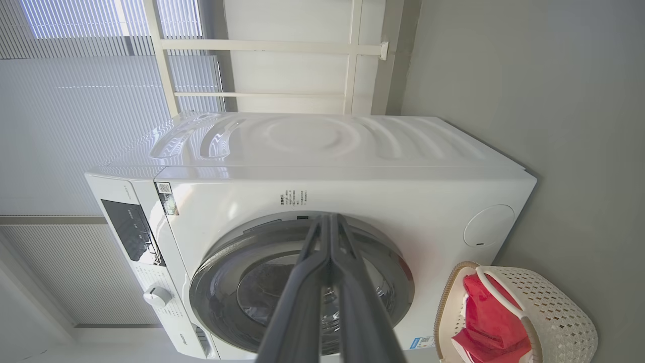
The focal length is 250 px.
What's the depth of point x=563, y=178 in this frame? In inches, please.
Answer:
15.6 inches.
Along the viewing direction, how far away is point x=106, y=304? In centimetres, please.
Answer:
158.7 centimetres.
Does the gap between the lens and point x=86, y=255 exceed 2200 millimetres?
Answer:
No.
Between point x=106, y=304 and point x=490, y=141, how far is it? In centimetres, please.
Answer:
228.7 centimetres.
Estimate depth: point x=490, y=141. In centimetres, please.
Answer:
55.1 centimetres.
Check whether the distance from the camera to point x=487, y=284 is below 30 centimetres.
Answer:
No.
